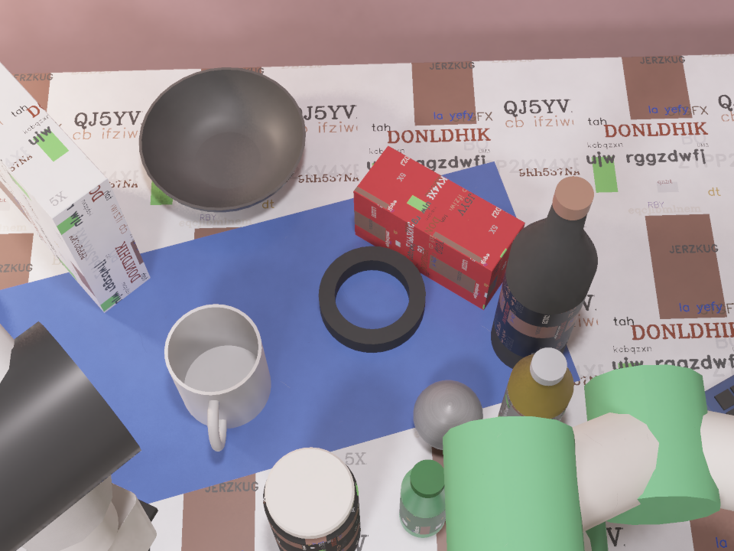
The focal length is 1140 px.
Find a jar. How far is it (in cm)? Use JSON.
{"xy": [313, 502], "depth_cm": 93.2}
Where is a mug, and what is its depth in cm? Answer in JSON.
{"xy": [219, 364], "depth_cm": 114.0}
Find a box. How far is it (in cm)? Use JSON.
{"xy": [435, 226], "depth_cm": 110.1}
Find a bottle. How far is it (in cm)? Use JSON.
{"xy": [423, 499], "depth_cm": 96.8}
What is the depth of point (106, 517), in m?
0.672
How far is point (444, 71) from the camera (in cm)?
129.2
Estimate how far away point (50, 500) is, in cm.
57.3
